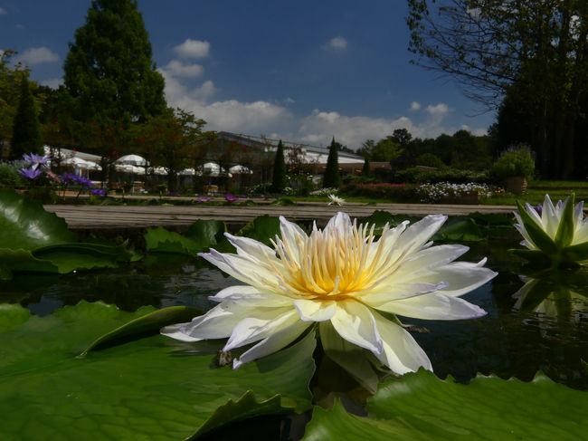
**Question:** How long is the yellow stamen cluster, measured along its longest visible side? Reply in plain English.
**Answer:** around 0.049 m

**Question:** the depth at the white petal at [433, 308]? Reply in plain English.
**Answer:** The depth is 0.268 m.

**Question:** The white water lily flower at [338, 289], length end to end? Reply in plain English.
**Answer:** About 0.148 m.

